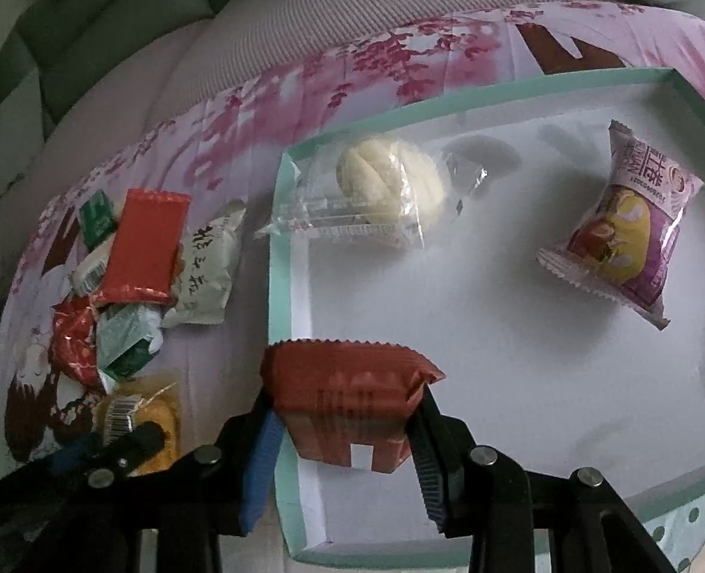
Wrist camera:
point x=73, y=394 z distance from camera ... 25.8 cm
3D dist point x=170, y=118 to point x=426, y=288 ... 40.4 cm
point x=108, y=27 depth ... 68.2 cm
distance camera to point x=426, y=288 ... 18.0 cm
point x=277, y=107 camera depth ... 29.7 cm
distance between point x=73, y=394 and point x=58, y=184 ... 55.0 cm
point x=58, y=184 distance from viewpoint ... 55.3 cm
